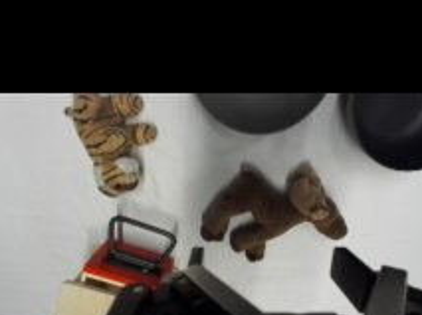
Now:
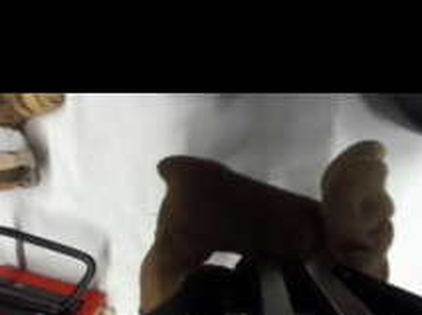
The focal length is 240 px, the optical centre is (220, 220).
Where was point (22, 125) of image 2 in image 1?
[129, 151]
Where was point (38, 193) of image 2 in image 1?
[135, 193]
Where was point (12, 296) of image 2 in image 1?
[128, 258]
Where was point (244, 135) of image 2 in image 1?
[270, 157]
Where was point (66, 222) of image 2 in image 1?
[151, 212]
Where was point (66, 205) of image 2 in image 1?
[152, 201]
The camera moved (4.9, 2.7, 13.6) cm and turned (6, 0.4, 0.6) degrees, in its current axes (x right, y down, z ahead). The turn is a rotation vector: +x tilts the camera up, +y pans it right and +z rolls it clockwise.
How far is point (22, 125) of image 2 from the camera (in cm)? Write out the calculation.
Same point in image 1: (129, 151)
Lens distortion: small
Corrected for the turn = (129, 151) rotated by (-6, -0.4, -0.6) degrees = (129, 178)
Parallax in x = 129 - 22 = 107 px
Pixels from centre = 129 - 220 = -91 px
Depth = (focal length * move right - pixels from centre * move ahead) / parallax = (240 * 4.9 - (-91) * 13.6) / 107 = (1176 - (-1237.6)) / 107 = 2413.6 / 107 = 22.6 cm
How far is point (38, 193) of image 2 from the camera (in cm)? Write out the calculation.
Same point in image 1: (135, 193)
Lens distortion: small
Corrected for the turn = (135, 193) rotated by (-6, -0.4, -0.6) degrees = (133, 219)
Parallax in x = 133 - 38 = 95 px
Pixels from centre = 133 - 220 = -87 px
Depth = (focal length * move right - pixels from centre * move ahead) / parallax = (240 * 4.9 - (-87) * 13.6) / 95 = (1176 - (-1183.2)) / 95 = 2359.2 / 95 = 24.8 cm
